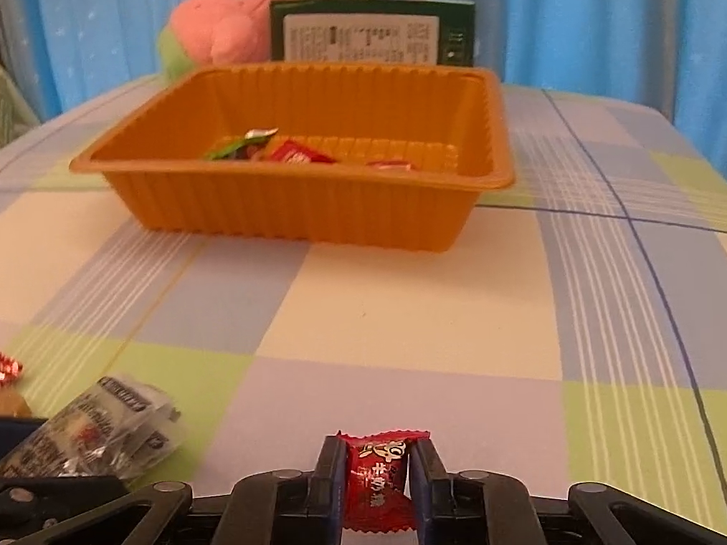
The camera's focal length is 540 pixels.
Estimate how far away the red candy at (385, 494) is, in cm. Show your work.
Real size ≈ 2.5 cm
Edge pixels: (384, 432), (387, 531)
Size in the image = √((387 − 384)² + (531 − 432)²) = 99 px
Distance = focal length × real size ÷ size in the image = 540 × 2.5 ÷ 99 = 13.6 cm
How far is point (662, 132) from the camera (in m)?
0.556
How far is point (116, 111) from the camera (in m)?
0.587
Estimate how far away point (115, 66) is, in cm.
109.7
